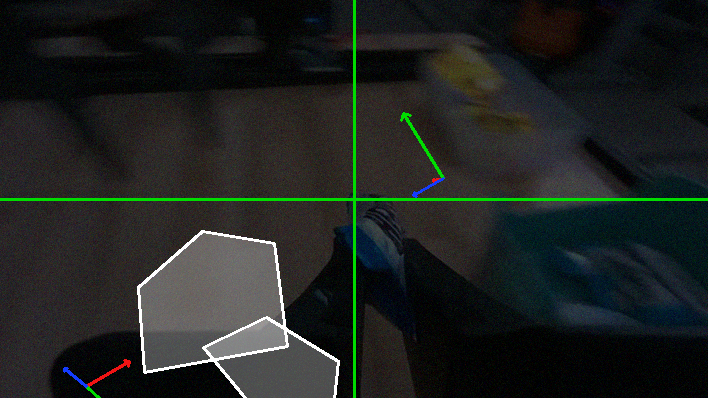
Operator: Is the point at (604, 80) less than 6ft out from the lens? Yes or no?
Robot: No
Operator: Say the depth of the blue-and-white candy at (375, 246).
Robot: 0.3ft
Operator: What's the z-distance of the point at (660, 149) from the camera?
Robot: 6.7ft
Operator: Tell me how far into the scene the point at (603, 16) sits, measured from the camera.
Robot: 8.3ft
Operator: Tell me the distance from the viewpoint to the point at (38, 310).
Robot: 0.8ft
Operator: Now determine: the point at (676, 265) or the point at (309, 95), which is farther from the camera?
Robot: The point at (309, 95)
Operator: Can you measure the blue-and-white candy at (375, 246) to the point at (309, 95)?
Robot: 1.5ft
